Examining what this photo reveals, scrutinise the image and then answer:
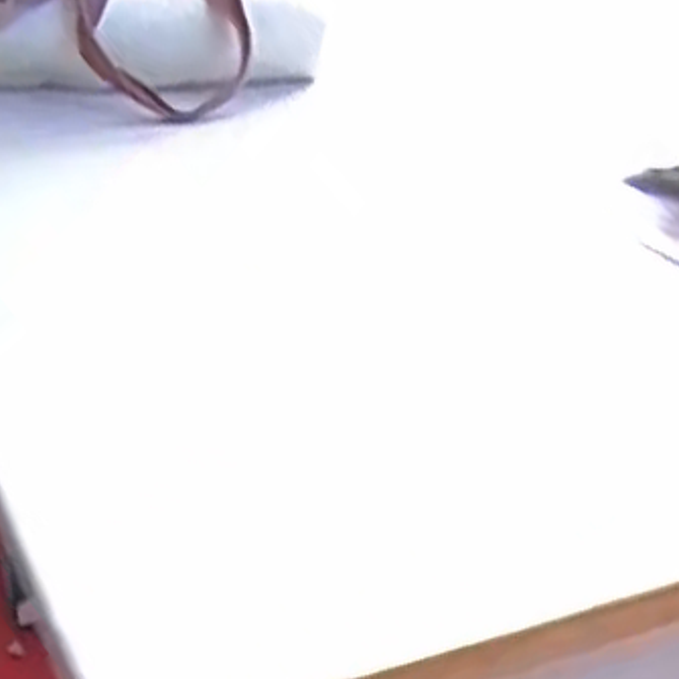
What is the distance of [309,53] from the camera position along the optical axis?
70.2 cm

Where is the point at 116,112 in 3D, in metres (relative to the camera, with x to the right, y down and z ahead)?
(-0.113, -0.115, 0.630)

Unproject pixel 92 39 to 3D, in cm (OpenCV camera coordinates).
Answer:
(-12.6, -15.2, 63.3)

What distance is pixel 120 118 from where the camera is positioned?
62.7cm

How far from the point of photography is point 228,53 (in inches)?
25.70

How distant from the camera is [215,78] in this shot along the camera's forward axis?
2.128ft

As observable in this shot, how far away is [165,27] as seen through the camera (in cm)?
64.6

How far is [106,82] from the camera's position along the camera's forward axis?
0.666 meters

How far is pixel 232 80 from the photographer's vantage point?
64.8 cm

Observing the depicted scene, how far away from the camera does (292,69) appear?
2.281ft

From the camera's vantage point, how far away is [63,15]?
0.614 meters
